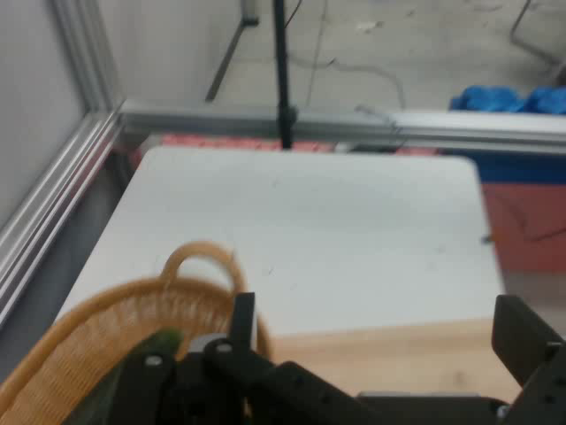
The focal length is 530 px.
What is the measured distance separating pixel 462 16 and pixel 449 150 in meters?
3.28

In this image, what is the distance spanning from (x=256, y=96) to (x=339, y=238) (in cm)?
253.5

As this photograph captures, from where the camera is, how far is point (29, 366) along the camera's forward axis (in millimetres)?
561

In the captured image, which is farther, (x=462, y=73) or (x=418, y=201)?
(x=462, y=73)

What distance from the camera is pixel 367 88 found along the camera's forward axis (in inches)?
125.03

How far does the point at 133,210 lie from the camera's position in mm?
845

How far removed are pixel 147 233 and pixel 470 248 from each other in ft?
1.54

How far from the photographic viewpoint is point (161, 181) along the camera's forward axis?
894 mm

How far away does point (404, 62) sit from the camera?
3.40m

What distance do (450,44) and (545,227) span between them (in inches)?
93.36

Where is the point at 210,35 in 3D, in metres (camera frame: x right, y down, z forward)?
(-0.356, -0.855, 2.609)

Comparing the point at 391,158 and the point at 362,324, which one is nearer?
the point at 362,324

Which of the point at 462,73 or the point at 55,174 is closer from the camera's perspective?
the point at 55,174

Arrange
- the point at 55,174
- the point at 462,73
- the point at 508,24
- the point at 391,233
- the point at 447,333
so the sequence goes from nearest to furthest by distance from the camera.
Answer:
1. the point at 447,333
2. the point at 391,233
3. the point at 55,174
4. the point at 462,73
5. the point at 508,24

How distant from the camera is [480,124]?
980 mm

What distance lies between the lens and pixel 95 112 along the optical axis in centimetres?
104.8

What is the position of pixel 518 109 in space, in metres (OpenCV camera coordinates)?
(0.734, -0.321, 1.686)

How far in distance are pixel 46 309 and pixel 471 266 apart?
732 millimetres

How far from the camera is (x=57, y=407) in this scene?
0.57 meters

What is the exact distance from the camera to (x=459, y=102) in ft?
5.84

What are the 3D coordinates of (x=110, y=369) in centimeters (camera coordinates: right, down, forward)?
(-19.4, 17.8, 60.7)

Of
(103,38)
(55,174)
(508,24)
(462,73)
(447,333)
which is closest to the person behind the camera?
(447,333)

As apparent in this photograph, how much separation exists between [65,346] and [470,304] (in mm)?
486
